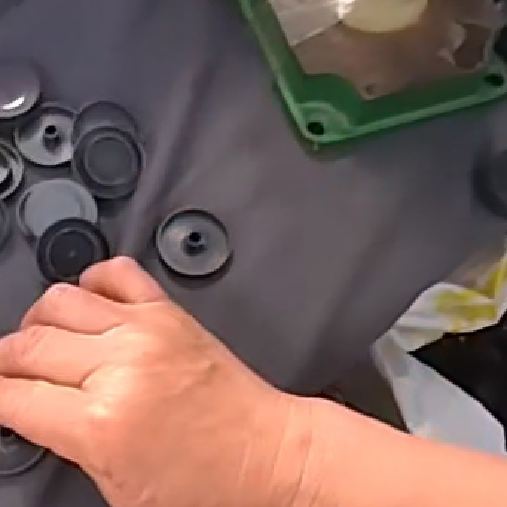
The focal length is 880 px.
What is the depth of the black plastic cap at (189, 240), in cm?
40.5
